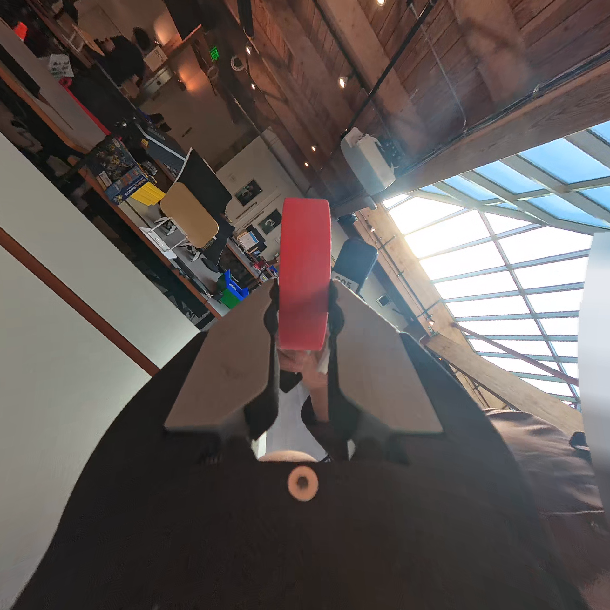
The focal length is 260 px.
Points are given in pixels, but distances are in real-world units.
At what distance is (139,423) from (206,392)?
1.6 centimetres

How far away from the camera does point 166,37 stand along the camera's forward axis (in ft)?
16.165

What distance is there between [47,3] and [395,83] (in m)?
5.145

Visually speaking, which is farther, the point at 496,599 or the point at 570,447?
the point at 570,447

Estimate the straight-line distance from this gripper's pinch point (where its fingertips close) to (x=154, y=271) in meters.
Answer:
1.679

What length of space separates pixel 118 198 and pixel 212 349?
171.1 cm

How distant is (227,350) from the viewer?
0.281 ft

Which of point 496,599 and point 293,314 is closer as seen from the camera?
point 496,599

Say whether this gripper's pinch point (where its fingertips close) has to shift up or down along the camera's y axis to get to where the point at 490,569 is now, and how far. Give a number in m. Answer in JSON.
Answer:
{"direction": "down", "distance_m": 0.056}

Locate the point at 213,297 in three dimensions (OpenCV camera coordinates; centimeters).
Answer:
(-59.8, -5.1, 168.2)

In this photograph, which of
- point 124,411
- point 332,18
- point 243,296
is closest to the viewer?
point 124,411

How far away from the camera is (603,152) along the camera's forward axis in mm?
2484

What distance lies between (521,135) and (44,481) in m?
2.600

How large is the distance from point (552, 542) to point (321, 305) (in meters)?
0.317

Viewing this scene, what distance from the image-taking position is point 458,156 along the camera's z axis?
2283mm

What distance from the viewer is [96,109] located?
6.820 ft

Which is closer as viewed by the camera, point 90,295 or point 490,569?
point 490,569

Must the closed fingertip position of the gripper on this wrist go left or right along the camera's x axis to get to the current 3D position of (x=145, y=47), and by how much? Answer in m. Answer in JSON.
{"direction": "left", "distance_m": 2.937}

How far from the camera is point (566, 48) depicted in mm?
1656

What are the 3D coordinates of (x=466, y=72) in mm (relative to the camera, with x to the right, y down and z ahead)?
(1418, -2043, 2247)

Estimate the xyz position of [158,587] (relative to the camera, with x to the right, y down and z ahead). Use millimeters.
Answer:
(-22, 42, 38)

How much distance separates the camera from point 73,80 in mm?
1966

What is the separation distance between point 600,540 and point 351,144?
335.0 centimetres

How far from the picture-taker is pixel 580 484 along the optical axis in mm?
258

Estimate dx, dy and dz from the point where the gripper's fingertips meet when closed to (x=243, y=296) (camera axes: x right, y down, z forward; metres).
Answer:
(-0.479, -0.053, 1.845)

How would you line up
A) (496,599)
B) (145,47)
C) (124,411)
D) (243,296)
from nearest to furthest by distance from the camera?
(496,599) → (124,411) → (243,296) → (145,47)

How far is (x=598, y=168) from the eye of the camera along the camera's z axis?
3.039 metres
